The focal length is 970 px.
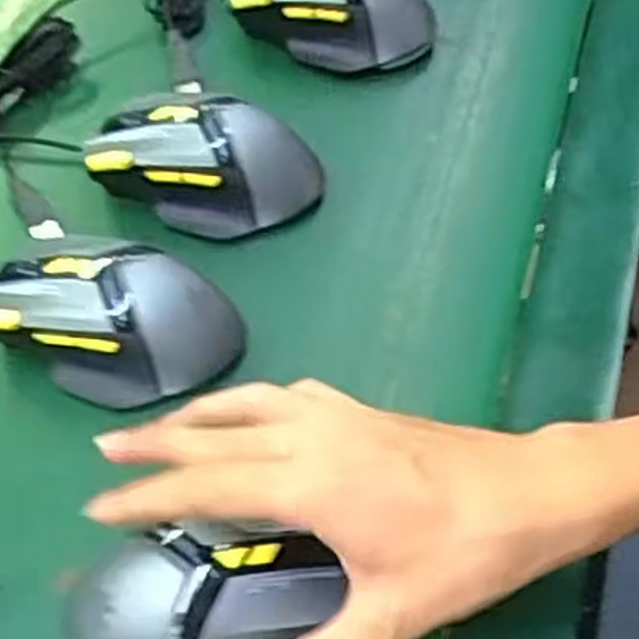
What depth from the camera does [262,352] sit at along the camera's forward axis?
1.535 ft

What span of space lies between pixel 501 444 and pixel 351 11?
0.995 ft

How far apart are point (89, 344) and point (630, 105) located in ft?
1.057

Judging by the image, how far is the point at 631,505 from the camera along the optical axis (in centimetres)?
32.3

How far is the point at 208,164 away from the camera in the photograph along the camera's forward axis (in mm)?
485

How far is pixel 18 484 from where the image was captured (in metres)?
0.447

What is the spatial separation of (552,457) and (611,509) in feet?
0.093

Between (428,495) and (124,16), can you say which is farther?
(124,16)

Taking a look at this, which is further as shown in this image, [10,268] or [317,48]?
[317,48]

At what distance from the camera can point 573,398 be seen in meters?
0.441

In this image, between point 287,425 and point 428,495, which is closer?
point 428,495

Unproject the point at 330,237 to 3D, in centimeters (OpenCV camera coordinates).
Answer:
(0.6, -4.2, 50.4)

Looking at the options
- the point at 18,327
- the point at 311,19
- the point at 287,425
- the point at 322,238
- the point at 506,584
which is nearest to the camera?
the point at 506,584

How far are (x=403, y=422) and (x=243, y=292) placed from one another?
0.153 m

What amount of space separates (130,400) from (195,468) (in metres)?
0.097

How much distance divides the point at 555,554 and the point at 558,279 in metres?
0.196

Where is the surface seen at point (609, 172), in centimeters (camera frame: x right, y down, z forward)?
(15.7, -8.0, 51.8)

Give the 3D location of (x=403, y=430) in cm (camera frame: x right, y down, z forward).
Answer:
(3.0, 4.0, 34.5)

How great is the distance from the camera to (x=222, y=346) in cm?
44.0

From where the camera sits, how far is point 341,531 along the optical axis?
0.325 m

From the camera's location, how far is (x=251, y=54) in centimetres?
57.1

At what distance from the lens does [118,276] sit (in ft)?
1.443

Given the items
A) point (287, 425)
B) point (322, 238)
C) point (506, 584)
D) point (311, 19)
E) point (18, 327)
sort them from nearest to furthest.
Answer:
point (506, 584), point (287, 425), point (18, 327), point (322, 238), point (311, 19)
